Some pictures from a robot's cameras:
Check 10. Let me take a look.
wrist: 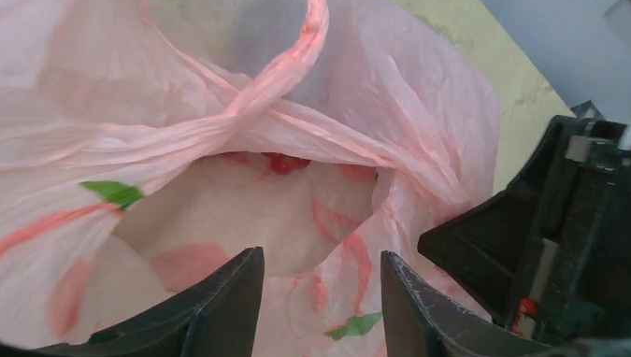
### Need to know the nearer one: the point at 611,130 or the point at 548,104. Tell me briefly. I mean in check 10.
The point at 611,130 is in front.

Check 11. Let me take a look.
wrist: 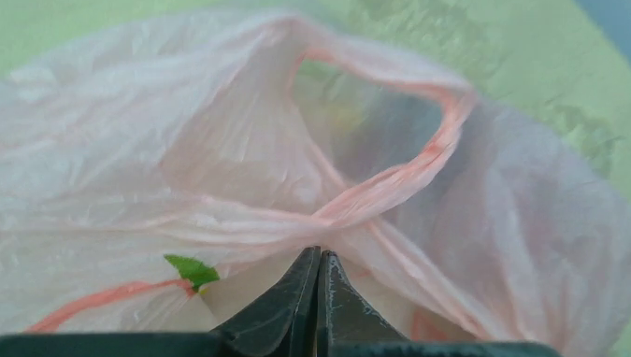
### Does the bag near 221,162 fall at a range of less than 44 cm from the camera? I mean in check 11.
yes

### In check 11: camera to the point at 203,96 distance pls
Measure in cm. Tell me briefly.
About 25.6 cm from the camera.

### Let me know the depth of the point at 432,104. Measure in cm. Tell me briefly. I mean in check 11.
Depth: 31.3 cm.

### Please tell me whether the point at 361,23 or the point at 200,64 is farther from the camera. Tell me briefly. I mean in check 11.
The point at 361,23, by depth.

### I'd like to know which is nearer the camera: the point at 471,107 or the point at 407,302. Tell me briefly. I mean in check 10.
the point at 407,302

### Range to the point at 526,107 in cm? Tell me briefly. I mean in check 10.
43.7 cm or so.

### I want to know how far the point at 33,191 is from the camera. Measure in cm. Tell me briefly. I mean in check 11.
Depth: 23.9 cm.

